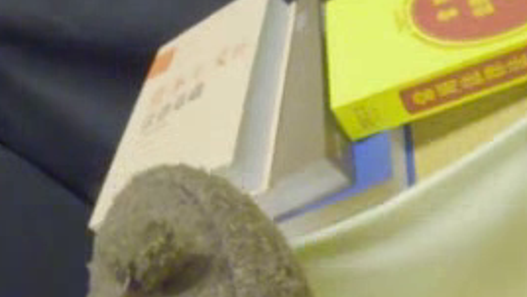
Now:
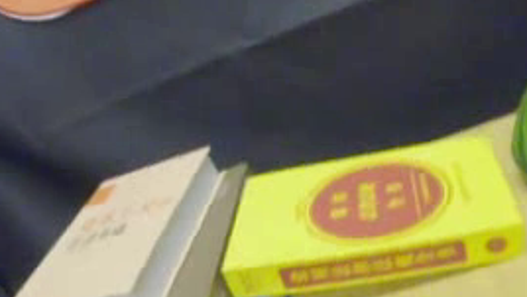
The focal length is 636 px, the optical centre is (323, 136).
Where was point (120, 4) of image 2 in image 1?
out of view
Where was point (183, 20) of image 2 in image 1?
out of view
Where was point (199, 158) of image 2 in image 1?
out of view
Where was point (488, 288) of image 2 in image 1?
out of view
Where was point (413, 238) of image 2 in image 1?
out of view
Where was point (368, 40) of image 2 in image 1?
out of view
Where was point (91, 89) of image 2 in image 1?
out of view
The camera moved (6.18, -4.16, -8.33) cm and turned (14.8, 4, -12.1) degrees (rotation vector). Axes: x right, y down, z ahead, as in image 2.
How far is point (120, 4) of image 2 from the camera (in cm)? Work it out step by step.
Same point in image 1: out of view, so can't triangulate
Depth ≈ 83.9 cm
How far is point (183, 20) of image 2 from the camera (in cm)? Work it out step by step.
Same point in image 1: out of view, so can't triangulate
Depth ≈ 84.5 cm
